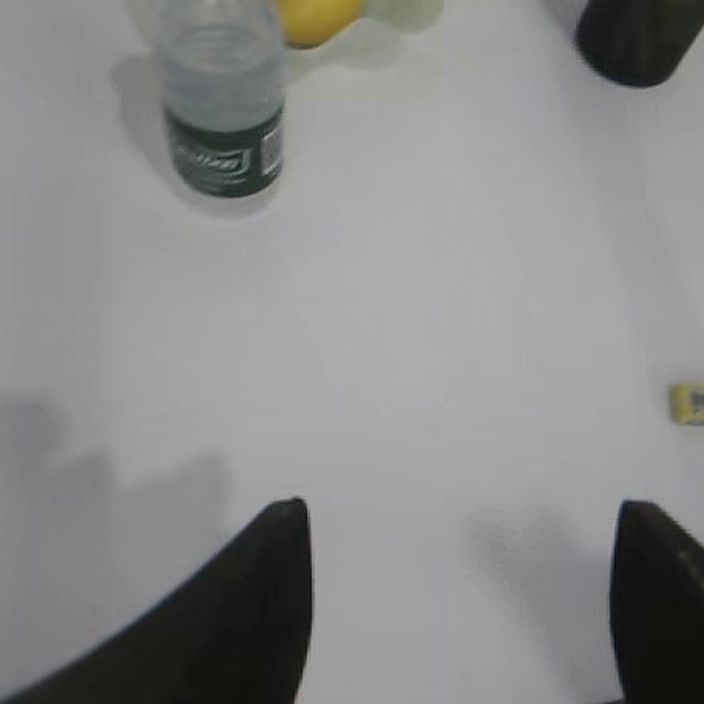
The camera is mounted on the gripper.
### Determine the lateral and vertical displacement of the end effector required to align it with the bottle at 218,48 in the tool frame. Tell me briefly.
You'd move 4.0 in left and 2.9 in up.

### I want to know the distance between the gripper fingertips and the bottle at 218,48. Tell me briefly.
Approximately 11.2 in.

